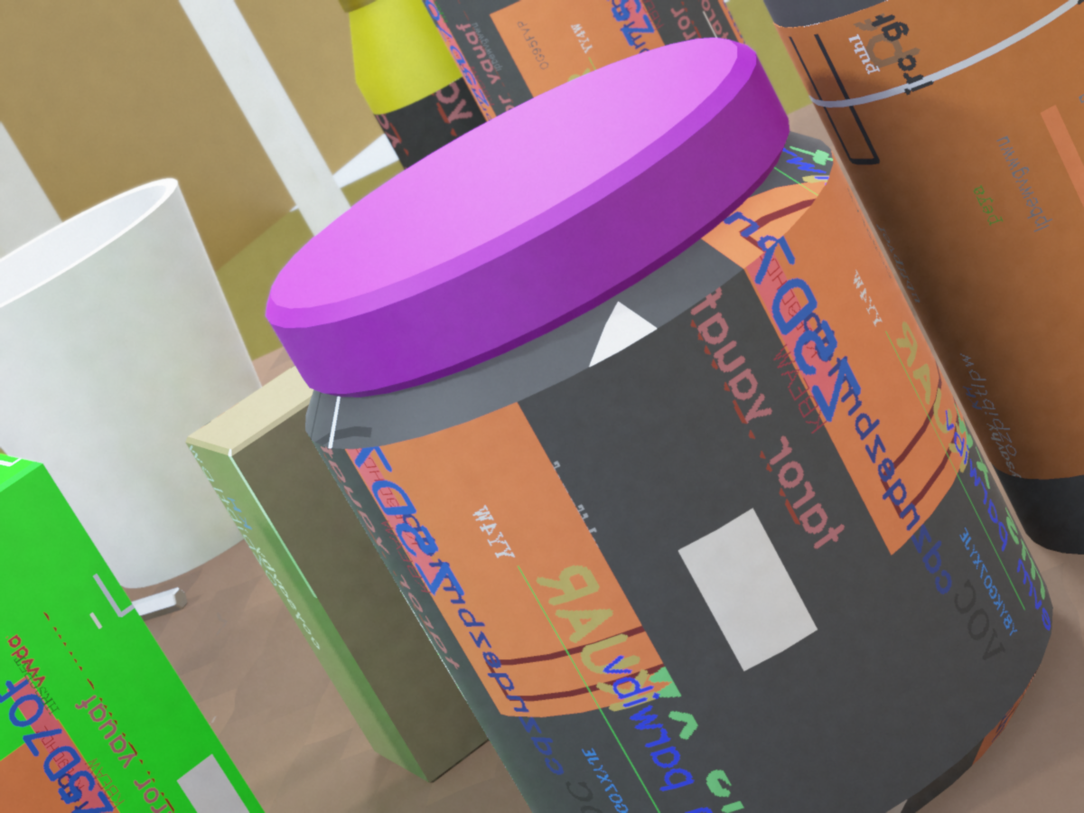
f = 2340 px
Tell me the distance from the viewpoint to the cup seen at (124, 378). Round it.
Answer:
59 cm
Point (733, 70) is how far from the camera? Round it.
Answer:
33 cm
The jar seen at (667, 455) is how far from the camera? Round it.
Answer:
31 cm
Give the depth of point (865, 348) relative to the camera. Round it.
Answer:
33 cm
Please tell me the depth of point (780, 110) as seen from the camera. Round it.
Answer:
33 cm
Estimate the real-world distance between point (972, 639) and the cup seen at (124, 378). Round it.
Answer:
31 cm
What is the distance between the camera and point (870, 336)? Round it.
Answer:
33 cm
